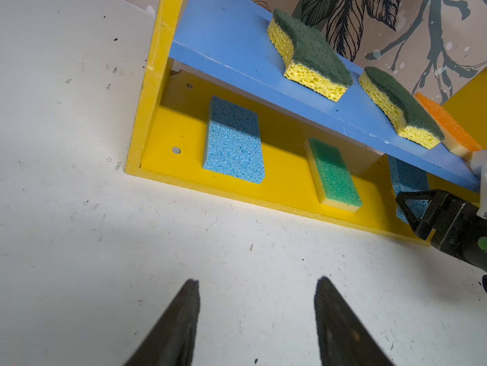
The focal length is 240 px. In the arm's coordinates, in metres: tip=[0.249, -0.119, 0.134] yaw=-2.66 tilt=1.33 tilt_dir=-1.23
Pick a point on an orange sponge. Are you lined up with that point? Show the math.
Orange sponge: at (459, 143)
Where the gripper would land if it went straight down: (169, 352)
Error right in the image ≈ 0.303 m
Error up in the image ≈ 0.207 m
Image right, in the arm's axes = (cos(yaw), sin(yaw)) = (cos(-2.66), sin(-2.66)) = (-0.886, -0.463)
Image up, in the arm's axes = (-sin(yaw), cos(yaw)) = (0.463, -0.886)
Move = error right · image right + error up · image up = 0.303 · (-0.886, -0.463) + 0.207 · (0.463, -0.886) = (-0.173, -0.324) m
Goal = tip + move = (0.249, -0.119) + (-0.173, -0.324) = (0.076, -0.443) m
Distance to move = √((-0.173)² + (-0.324)²) = 0.367 m
Lined up (within 0.02 m)? 0.367 ≥ 0.02, so no
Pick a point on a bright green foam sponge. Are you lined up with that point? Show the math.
Bright green foam sponge: at (333, 182)
Where the gripper would land if it went straight down: (169, 352)
Error right in the image ≈ 0.184 m
Error up in the image ≈ 0.192 m
Image right, in the arm's axes = (cos(yaw), sin(yaw)) = (cos(-2.66), sin(-2.66)) = (-0.886, -0.463)
Image up, in the arm's axes = (-sin(yaw), cos(yaw)) = (0.463, -0.886)
Move = error right · image right + error up · image up = 0.184 · (-0.886, -0.463) + 0.192 · (0.463, -0.886) = (-0.074, -0.255) m
Goal = tip + move = (0.249, -0.119) + (-0.074, -0.255) = (0.175, -0.374) m
Distance to move = √((-0.074)² + (-0.255)²) = 0.266 m
Lined up (within 0.02 m)? 0.266 ≥ 0.02, so no
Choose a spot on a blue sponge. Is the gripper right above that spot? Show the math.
Blue sponge: at (232, 152)
Where the gripper would land if it went straight down: (169, 352)
Error right in the image ≈ 0.024 m
Error up in the image ≈ 0.180 m
Image right, in the arm's axes = (cos(yaw), sin(yaw)) = (cos(-2.66), sin(-2.66)) = (-0.886, -0.463)
Image up, in the arm's axes = (-sin(yaw), cos(yaw)) = (0.463, -0.886)
Move = error right · image right + error up · image up = 0.024 · (-0.886, -0.463) + 0.180 · (0.463, -0.886) = (0.062, -0.171) m
Goal = tip + move = (0.249, -0.119) + (0.062, -0.171) = (0.311, -0.290) m
Distance to move = √(0.062² + (-0.171)²) = 0.182 m
Lined up (within 0.02 m)? 0.182 ≥ 0.02, so no
